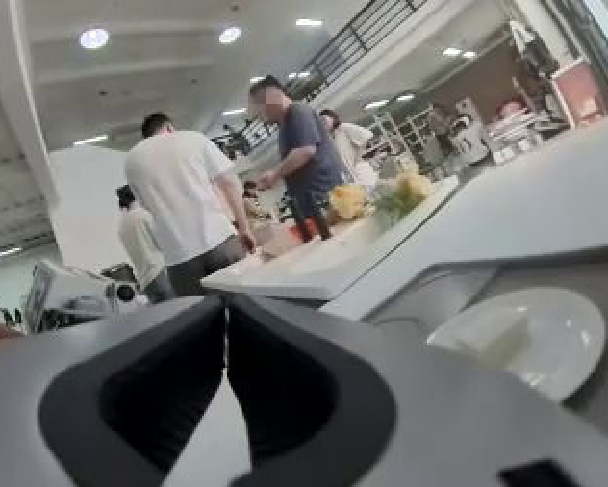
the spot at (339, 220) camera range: 114.1 cm
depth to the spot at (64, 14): 226.2 cm
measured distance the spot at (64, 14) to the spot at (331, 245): 479.1 cm
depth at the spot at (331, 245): 97.0 cm
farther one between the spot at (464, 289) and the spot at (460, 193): the spot at (460, 193)
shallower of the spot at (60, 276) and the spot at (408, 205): the spot at (60, 276)
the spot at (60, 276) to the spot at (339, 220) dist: 100.6 cm
